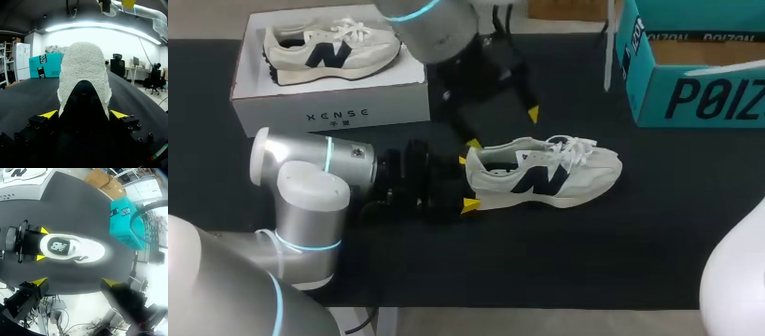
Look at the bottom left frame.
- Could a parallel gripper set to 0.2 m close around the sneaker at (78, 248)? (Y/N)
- Y
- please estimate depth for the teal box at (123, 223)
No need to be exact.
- around 0.32 m
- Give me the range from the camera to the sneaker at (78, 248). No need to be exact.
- around 0.24 m
